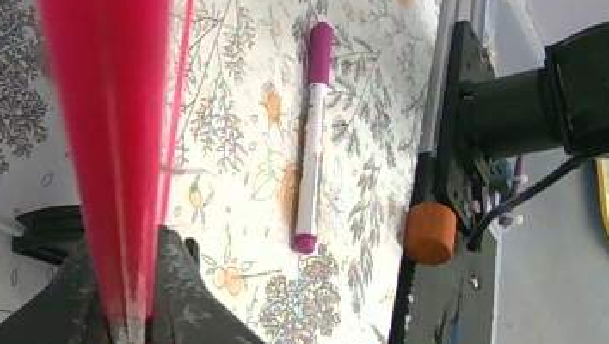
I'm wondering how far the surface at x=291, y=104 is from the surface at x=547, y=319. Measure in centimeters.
Close to 41.5 cm.
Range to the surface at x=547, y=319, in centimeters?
Somewhere near 72.3 cm.
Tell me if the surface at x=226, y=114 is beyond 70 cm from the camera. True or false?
false
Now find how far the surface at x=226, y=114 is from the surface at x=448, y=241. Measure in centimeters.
Just about 19.7 cm.
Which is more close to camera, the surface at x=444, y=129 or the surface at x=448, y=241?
The surface at x=448, y=241 is closest.
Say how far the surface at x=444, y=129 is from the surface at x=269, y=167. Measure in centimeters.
About 23.8 cm.
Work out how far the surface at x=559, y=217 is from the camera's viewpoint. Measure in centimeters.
About 82.4 cm.
